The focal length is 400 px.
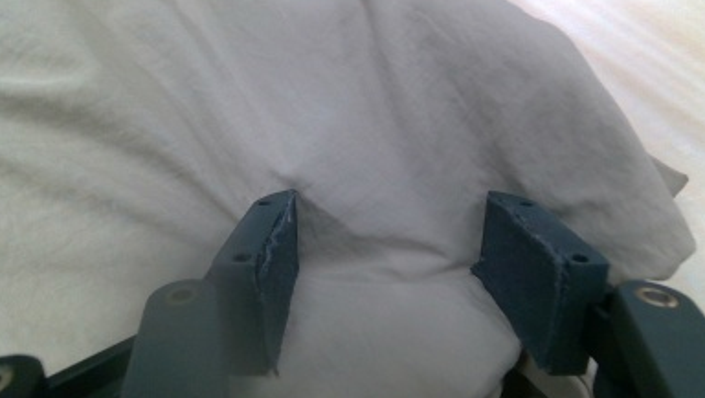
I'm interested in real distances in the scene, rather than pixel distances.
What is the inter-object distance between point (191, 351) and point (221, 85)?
0.102 m

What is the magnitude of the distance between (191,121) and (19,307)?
67 mm

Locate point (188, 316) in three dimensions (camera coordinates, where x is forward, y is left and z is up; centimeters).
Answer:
(6.1, 2.5, -1.8)

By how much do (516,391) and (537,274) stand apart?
29 millimetres

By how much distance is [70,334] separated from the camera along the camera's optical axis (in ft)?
0.321

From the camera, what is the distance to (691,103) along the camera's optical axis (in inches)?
5.21

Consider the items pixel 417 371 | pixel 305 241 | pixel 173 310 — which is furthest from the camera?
pixel 305 241

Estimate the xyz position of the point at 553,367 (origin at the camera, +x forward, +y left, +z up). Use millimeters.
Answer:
(75, -38, -32)

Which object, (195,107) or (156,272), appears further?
(195,107)

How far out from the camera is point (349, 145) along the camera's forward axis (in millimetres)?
120

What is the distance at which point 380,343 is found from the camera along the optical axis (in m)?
0.091

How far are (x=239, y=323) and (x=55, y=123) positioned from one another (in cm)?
10.7

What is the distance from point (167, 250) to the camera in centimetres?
11.1

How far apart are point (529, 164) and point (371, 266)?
48mm

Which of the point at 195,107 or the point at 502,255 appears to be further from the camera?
the point at 195,107

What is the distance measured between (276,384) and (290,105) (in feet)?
0.273

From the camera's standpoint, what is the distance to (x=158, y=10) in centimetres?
15.1

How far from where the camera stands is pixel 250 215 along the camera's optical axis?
9.1 cm

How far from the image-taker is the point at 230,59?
14.1 centimetres

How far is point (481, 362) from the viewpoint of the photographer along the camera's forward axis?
8.7cm

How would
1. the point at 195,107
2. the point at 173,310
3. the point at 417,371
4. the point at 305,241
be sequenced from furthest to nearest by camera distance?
the point at 195,107, the point at 305,241, the point at 417,371, the point at 173,310

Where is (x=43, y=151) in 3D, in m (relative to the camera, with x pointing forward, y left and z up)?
(0.125, 0.097, 0.015)

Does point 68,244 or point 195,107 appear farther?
point 195,107
